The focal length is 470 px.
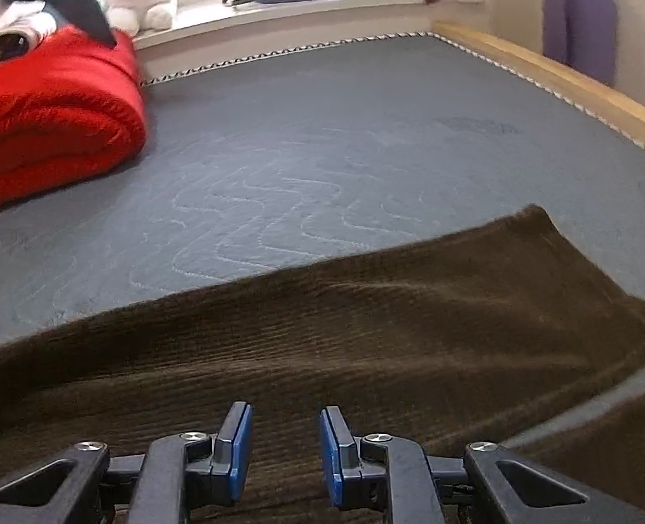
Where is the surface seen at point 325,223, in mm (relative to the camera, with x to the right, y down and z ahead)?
(4, -47, 573)

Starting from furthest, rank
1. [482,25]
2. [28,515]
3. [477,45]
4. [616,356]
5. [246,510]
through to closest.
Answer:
[482,25] → [477,45] → [616,356] → [246,510] → [28,515]

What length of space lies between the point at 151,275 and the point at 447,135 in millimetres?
505

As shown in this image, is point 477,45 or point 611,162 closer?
point 611,162

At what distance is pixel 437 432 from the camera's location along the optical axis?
317mm

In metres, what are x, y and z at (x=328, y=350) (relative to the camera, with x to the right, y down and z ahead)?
(0.005, 0.069, 0.371)

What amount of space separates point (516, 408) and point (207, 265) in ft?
1.177

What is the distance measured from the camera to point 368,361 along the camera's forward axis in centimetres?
35.6

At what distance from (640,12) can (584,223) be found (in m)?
0.860

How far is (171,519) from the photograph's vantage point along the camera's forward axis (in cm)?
6.3

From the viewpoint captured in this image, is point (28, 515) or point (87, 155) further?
point (87, 155)

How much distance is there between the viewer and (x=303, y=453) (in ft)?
1.050

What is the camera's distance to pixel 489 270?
0.430 meters

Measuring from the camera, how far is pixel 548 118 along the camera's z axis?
0.789 meters

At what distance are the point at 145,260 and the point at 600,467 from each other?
0.524m

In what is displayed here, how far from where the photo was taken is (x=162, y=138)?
880mm

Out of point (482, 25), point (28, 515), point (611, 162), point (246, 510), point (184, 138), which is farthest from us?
point (482, 25)

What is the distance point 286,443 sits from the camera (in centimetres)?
32.5

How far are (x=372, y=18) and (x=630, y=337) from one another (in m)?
1.203

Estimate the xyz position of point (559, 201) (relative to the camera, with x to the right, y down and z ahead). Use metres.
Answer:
(0.312, -0.085, 0.573)

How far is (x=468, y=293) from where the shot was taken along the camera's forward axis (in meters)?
0.407

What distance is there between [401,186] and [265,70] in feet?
2.293
